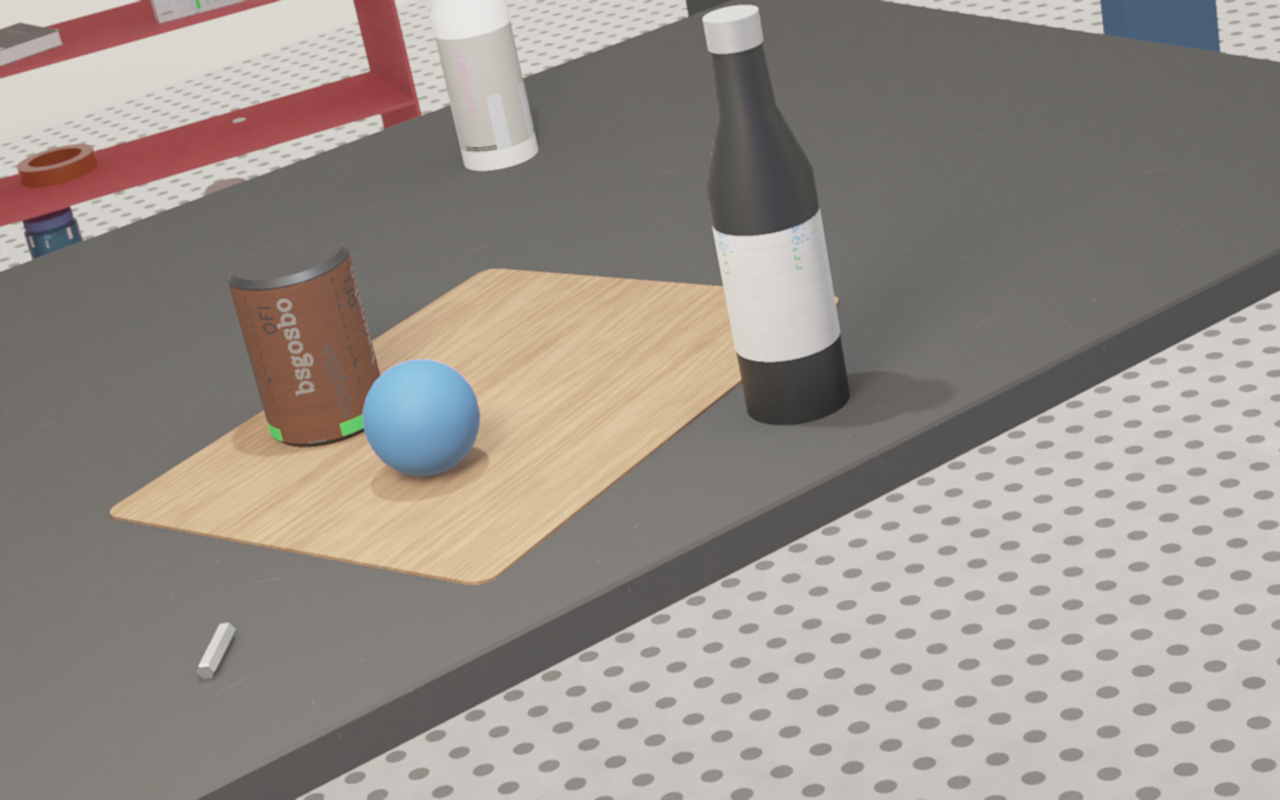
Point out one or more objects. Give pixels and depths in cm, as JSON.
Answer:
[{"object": "can", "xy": [306, 339], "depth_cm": 135.5}, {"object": "ball", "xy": [421, 417], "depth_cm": 127.9}]

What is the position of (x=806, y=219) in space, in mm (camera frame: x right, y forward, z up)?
(91, 1255, 98)

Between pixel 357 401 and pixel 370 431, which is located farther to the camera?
pixel 357 401

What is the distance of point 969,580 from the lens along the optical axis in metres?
2.883

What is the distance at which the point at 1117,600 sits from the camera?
109.18 inches

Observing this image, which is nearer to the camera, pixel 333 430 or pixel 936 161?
pixel 333 430

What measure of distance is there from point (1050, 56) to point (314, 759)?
3.241ft

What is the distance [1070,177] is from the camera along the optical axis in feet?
5.156

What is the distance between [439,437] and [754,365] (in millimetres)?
181

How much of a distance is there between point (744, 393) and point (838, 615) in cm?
158.7

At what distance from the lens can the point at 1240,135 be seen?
62.36 inches

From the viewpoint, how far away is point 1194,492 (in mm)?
2981

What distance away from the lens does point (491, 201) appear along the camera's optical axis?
1.759 meters

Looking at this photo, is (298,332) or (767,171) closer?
(767,171)

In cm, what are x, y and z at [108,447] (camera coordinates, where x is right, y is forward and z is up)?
(-33.6, 145.4, -3.0)

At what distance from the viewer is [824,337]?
4.205 ft

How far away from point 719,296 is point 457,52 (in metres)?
0.417

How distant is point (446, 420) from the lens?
4.211 ft
